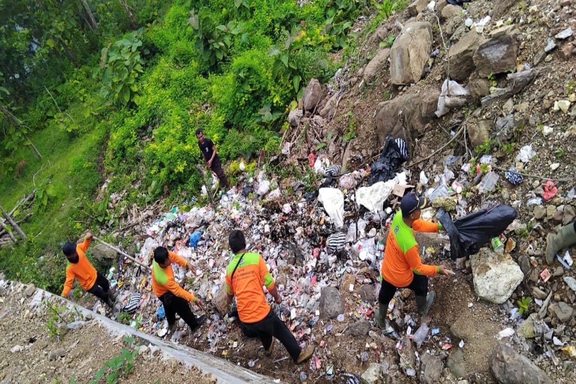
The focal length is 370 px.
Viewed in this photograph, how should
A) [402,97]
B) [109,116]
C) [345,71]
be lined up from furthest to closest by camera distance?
[109,116] > [345,71] > [402,97]

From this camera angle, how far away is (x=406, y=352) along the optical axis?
3.52 metres

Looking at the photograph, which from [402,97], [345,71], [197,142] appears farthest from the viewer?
[197,142]

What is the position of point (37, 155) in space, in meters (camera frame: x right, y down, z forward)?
(-8.60, -1.25, 12.59)

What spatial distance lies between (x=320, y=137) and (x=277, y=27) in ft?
13.7

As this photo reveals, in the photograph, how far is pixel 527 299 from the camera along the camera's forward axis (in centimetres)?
317

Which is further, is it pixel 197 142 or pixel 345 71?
pixel 197 142

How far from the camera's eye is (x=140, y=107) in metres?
10.2

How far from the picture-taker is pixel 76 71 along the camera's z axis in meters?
14.1

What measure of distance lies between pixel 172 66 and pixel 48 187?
489 centimetres

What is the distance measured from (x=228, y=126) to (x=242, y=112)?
0.55m

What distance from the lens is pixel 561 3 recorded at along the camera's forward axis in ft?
13.5

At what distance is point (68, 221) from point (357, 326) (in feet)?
26.7

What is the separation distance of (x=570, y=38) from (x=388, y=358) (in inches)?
150

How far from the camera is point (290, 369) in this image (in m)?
3.90

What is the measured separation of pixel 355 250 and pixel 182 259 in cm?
212

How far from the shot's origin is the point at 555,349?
9.46 ft

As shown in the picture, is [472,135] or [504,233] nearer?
[504,233]

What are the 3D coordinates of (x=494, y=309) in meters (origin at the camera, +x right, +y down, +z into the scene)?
(1.86, 1.05, 3.30)

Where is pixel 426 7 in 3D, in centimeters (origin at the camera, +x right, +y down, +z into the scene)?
(223, -297, 591)

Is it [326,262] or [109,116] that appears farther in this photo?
[109,116]

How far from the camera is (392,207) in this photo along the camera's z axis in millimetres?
4522

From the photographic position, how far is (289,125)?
6866 mm
